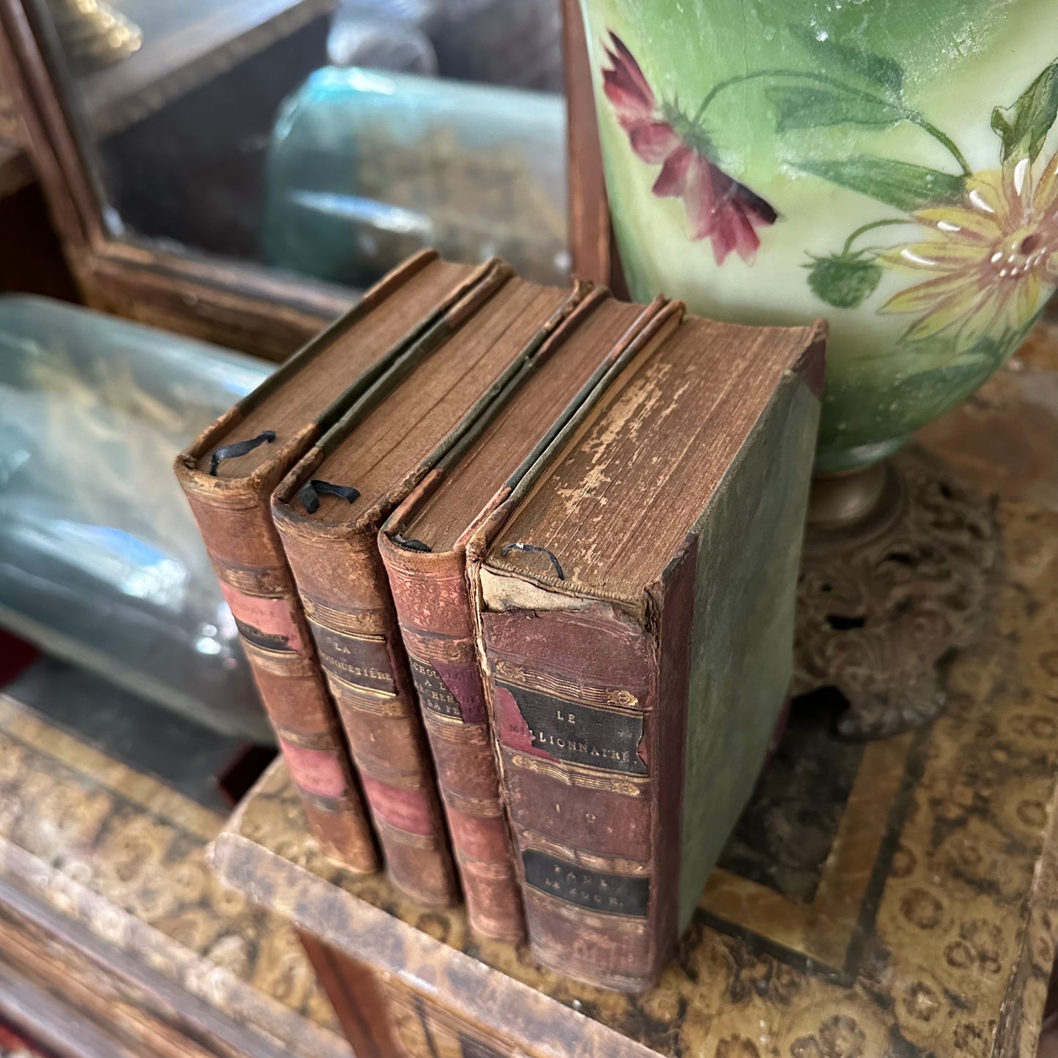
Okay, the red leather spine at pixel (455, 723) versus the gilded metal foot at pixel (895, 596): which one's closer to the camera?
the red leather spine
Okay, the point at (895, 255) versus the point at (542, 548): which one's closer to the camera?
the point at (542, 548)
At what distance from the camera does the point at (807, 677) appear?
~54.0 centimetres
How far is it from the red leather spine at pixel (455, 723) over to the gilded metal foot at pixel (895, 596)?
~21.2 centimetres
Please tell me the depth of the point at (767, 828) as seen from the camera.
~51.8 centimetres
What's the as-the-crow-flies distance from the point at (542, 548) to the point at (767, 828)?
~20.1 centimetres
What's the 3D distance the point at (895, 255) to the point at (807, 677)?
~17.3 centimetres
